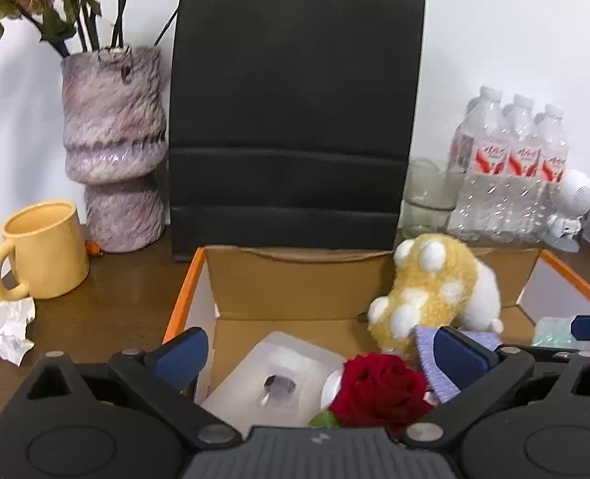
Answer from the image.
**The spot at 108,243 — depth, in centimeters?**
39.9 cm

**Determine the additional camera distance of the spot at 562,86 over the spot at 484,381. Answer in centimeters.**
35.1 cm

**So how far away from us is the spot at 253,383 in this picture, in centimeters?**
19.2 cm

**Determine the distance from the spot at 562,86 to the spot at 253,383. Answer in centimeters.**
61.7 cm

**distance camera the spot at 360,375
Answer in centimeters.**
17.4 cm

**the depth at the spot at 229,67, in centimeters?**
32.3 cm

